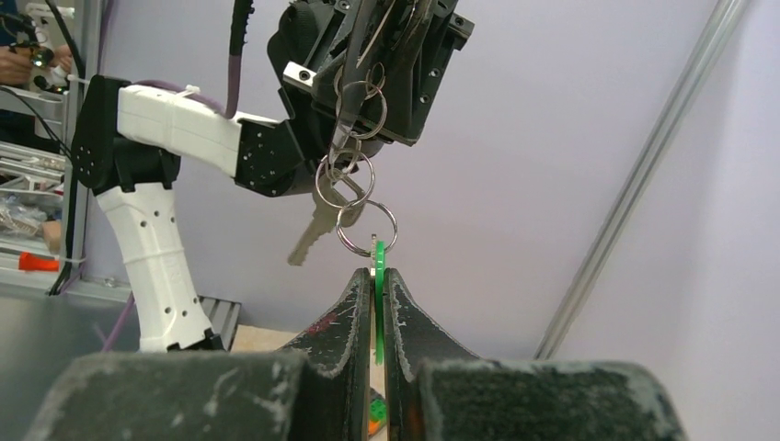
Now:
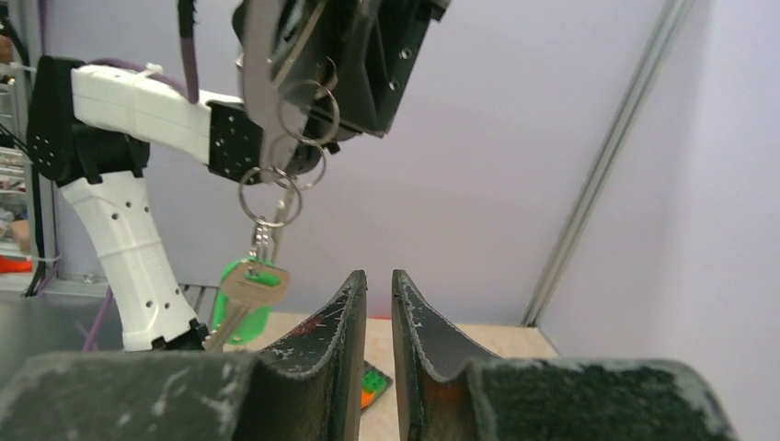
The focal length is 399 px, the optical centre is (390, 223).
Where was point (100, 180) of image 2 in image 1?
[133, 189]
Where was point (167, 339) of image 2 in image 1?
[182, 346]
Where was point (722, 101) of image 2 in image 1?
[746, 155]
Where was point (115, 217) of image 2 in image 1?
[143, 224]
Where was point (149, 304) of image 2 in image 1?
[168, 310]
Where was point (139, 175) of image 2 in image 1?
[168, 186]
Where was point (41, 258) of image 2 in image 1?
[68, 259]
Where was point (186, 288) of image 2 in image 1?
[201, 299]
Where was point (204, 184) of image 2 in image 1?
[227, 199]
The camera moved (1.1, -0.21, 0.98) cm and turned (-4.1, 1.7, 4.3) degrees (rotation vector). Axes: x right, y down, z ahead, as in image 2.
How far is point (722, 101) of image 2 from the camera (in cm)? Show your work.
Match in image 1: (746, 155)
Lens distortion: small
Corrected for the turn = (746, 155) rotated by (4.1, -1.7, -4.3) degrees = (724, 101)
Shift in x = 724 − 722 = 2 px, too small to triangulate
Depth ≈ 66.1 cm
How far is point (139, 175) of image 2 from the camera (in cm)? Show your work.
Match in image 1: (168, 186)
Lens distortion: small
Corrected for the turn = (168, 186) rotated by (4.1, -1.7, -4.3) degrees = (147, 174)
Shift in x = 147 − 139 = 8 px, too small to triangulate
Depth ≈ 44.7 cm
